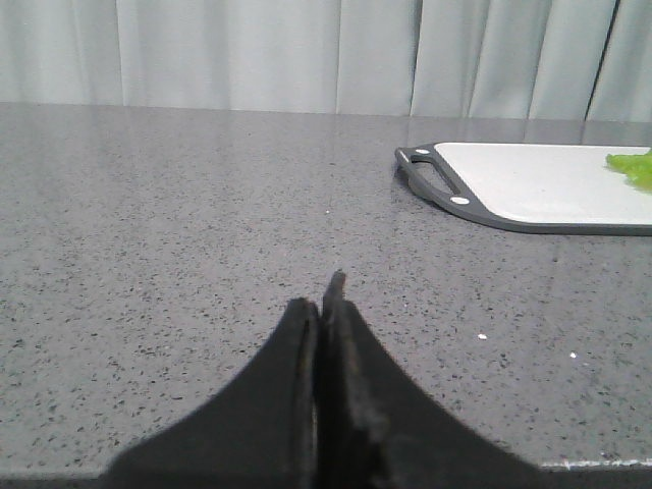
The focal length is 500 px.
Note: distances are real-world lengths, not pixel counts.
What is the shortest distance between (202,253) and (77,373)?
0.122 m

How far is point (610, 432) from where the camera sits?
0.205 meters

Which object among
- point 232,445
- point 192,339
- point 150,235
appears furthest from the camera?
point 150,235

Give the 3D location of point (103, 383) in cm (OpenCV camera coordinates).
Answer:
(-9.7, 7.0, 21.9)

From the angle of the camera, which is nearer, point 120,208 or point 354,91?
point 120,208

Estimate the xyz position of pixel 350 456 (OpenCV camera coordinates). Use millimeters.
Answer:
(4, 35, 75)

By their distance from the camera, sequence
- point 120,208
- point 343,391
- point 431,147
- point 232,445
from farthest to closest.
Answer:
point 431,147
point 120,208
point 343,391
point 232,445

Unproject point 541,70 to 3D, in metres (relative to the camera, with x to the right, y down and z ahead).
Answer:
(0.326, -0.230, 0.765)

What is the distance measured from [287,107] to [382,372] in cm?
71.2

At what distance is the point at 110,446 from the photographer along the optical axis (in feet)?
0.620

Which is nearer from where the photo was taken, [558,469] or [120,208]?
[558,469]

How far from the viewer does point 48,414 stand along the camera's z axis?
0.664ft

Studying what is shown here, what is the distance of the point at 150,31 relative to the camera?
2.333 ft

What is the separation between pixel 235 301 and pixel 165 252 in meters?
0.078

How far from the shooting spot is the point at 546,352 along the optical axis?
25.1cm

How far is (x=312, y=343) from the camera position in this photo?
0.108 metres

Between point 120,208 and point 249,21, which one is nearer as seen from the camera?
point 120,208

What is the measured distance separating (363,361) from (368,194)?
1.195ft

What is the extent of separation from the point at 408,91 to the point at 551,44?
0.220m

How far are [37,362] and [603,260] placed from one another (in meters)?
0.346

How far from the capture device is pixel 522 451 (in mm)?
194

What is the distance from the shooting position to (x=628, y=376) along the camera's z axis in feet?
0.778

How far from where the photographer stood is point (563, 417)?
0.695ft
